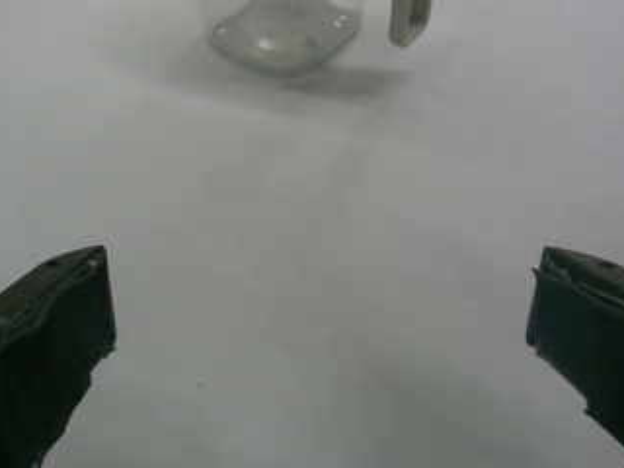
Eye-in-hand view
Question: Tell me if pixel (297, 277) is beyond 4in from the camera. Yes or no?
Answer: Yes

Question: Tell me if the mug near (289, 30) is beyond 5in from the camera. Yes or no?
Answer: Yes

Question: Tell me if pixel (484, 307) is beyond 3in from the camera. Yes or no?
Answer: Yes

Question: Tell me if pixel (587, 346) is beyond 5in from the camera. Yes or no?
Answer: No

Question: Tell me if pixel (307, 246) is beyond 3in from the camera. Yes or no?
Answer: Yes

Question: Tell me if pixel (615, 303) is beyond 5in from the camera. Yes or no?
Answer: No

